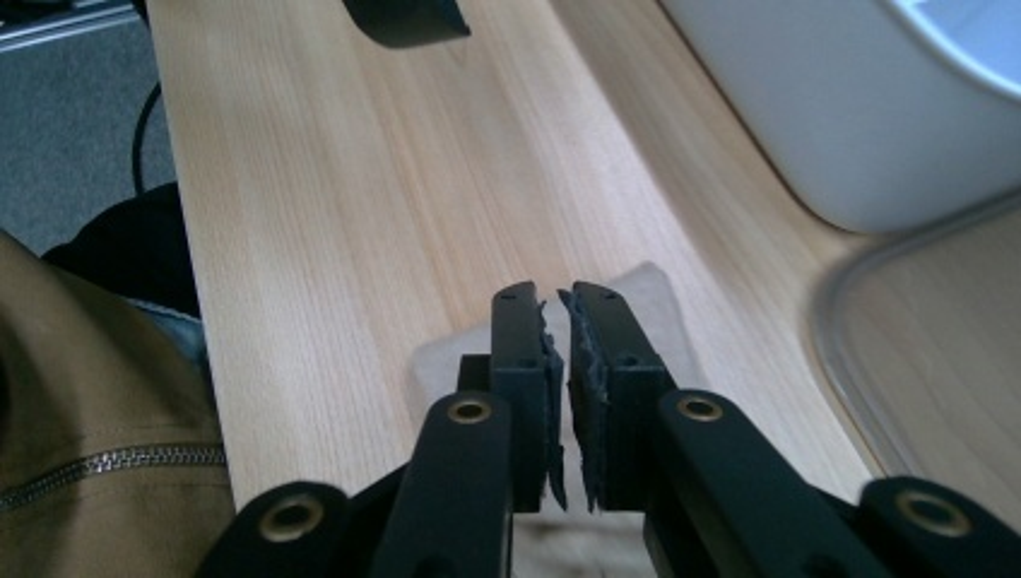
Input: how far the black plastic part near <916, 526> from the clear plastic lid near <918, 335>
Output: The 3D distance between the black plastic part near <916, 526> and the clear plastic lid near <918, 335> comes to 166 mm.
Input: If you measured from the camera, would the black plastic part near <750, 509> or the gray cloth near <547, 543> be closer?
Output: Depth-wise, of the black plastic part near <750, 509> and the gray cloth near <547, 543>, the nearer is the black plastic part.
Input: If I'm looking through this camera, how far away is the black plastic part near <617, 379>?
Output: Relative to the camera, the black plastic part near <617, 379> sits at a depth of 75 mm.
